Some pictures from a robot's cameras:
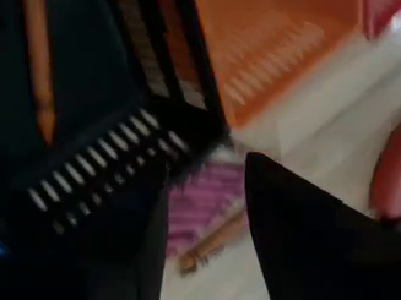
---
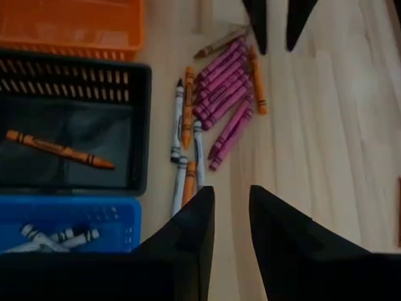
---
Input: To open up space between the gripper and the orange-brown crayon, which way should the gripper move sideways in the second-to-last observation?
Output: right
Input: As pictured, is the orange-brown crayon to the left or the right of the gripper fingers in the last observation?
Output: left
